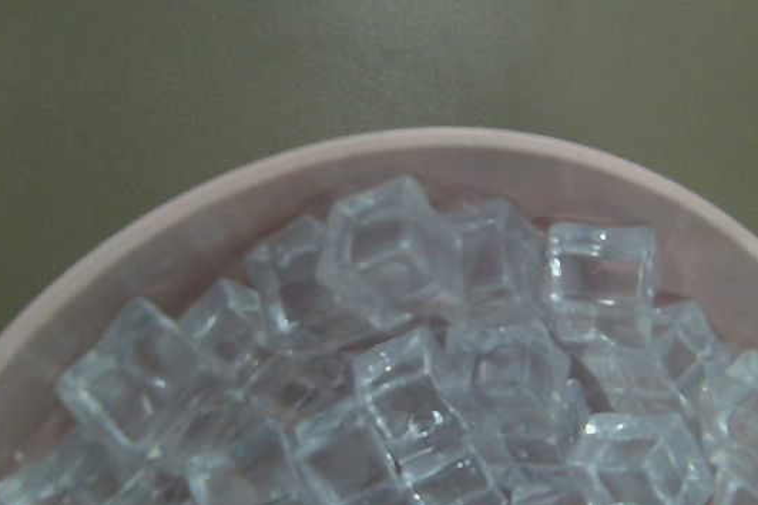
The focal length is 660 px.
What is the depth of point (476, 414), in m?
0.161
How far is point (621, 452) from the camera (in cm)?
15.5
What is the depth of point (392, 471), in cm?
16.3
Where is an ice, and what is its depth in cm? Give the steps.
Position in the image: (640, 467)
Endpoints: (570, 471), (708, 471)
Apparent size = 708 - 570 = 138 px
Real size: about 3.1 cm
Depth = focal length * real size / apparent size = 660 * 3.1 / 138 = 14.8 cm
